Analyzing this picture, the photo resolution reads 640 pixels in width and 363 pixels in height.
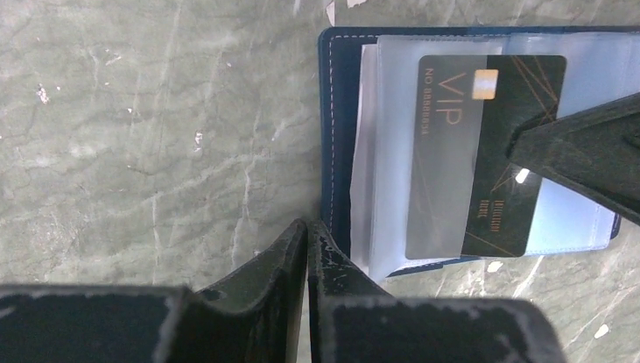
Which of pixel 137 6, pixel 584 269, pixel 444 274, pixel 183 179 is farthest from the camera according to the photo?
pixel 584 269

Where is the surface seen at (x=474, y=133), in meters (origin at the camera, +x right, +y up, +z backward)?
(0.060, 0.018, -0.145)

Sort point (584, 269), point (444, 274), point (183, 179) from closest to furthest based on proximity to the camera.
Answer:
point (183, 179), point (444, 274), point (584, 269)

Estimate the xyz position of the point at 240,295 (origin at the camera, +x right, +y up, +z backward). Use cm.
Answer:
(-1.6, -2.3, -7.5)

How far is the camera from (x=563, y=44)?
0.146 m

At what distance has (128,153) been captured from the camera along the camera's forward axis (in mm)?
127

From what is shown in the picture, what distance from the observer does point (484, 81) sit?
0.458 ft

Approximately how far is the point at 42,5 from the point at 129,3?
0.076 ft

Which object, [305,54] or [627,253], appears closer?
[305,54]

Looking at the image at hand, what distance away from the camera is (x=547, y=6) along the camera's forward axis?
0.490 ft

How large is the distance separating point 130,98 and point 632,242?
0.260m

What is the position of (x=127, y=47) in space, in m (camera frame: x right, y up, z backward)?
(-0.060, 0.042, -0.117)

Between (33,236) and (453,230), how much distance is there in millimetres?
157

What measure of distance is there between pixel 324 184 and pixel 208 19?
0.070 metres

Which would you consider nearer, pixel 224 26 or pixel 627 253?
pixel 224 26

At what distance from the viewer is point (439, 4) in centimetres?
13.8

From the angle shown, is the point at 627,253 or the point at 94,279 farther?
the point at 627,253

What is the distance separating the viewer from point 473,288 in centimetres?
18.8

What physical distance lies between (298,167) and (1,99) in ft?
0.312

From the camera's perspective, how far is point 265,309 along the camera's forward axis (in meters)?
0.064

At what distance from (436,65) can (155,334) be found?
13.0cm

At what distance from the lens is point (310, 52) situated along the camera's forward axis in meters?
0.131

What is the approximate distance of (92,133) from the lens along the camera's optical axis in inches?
4.81
